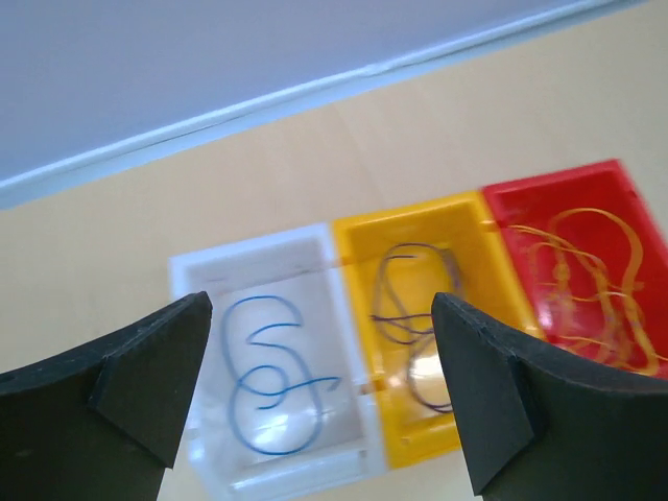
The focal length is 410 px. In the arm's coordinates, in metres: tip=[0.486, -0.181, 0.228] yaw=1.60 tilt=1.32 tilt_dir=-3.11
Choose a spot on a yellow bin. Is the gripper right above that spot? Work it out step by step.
Yellow bin: pixel (404, 255)
Where the gripper would land: (334, 380)
Offset right in the image ≈ 0.063 m
Offset up in the image ≈ 0.103 m
Image right, in the arm's axes = (cos(yaw), sin(yaw)) = (cos(1.60), sin(1.60)) = (-0.029, 1.000)
Image up, in the arm's axes = (-sin(yaw), cos(yaw)) = (-1.000, -0.029)
Move = offset right * image right + offset up * image up = 0.063 * (-0.029, 1.000) + 0.103 * (-1.000, -0.029) = (-0.105, 0.060) m
Goal = tip + move = (0.486, -0.181) + (-0.105, 0.060) = (0.381, -0.121) m
Distance to move = sqrt((-0.105)^2 + 0.060^2) = 0.121 m
Lined up (within 0.02 m)? 0.121 >= 0.02, so no
